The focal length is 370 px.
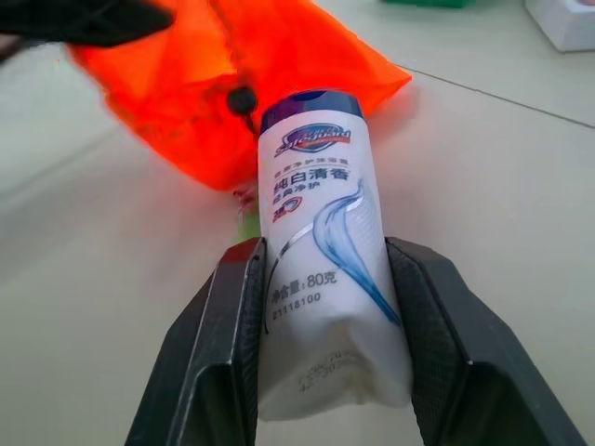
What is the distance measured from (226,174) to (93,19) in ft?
0.30

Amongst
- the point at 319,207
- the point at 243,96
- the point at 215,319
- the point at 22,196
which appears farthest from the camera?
the point at 22,196

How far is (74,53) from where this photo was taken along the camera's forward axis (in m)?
0.17

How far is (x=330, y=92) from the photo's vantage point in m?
0.12

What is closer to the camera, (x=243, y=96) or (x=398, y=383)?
(x=398, y=383)

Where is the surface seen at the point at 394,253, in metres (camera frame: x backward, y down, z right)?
(-0.083, 0.007, 0.023)

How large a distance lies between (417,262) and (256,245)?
3.5 cm

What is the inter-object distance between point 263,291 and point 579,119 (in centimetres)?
22.8

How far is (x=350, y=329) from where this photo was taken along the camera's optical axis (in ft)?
0.23

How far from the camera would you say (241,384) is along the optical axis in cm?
5.9

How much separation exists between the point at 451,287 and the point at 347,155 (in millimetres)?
49

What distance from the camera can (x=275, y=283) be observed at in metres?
0.08

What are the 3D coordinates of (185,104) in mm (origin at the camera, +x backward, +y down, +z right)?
(-175, -57, -52)

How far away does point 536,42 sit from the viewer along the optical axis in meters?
0.28

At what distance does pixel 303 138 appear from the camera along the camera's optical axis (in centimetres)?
10.5

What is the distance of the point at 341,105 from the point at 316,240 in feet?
0.17

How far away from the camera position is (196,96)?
0.17 meters

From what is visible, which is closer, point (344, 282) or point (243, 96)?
point (344, 282)

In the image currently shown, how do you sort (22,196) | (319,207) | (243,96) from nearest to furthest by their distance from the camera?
(319,207), (243,96), (22,196)

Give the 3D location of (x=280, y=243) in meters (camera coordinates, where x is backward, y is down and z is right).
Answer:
(-0.087, 0.005, -0.003)

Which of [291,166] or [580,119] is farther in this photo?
[580,119]

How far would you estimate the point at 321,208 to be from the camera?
88mm

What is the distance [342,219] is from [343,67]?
158mm
